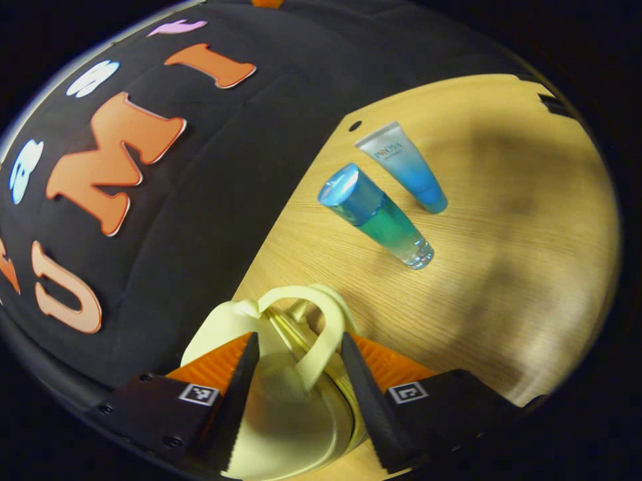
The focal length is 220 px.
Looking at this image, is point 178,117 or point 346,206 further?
point 178,117

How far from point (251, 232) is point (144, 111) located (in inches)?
21.29

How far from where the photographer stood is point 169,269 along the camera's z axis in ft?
1.609

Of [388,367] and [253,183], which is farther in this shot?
[253,183]

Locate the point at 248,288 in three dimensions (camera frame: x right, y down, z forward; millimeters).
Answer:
(-208, 157, 577)

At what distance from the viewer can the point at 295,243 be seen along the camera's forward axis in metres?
0.493

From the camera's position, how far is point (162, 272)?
47.7 cm

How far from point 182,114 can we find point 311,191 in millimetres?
457

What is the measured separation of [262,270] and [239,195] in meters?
0.252

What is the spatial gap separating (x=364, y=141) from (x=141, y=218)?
55.7 centimetres

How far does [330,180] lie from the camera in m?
0.157

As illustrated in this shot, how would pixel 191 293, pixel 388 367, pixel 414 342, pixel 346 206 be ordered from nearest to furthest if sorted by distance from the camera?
1. pixel 388 367
2. pixel 346 206
3. pixel 414 342
4. pixel 191 293

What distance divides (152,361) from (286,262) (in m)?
0.694

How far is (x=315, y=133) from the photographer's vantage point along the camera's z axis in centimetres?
62.1

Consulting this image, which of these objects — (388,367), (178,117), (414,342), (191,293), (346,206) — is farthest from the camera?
(191,293)

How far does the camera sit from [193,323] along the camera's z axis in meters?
0.569

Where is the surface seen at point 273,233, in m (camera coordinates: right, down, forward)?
(-0.141, -0.024, 0.620)

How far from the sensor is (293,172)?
634 millimetres

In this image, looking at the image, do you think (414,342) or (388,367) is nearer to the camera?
(388,367)

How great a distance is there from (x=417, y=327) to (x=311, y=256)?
26.7cm

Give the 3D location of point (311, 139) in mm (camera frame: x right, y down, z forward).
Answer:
(-24, -373, 622)

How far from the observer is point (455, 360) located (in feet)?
0.455

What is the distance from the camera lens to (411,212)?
277 millimetres
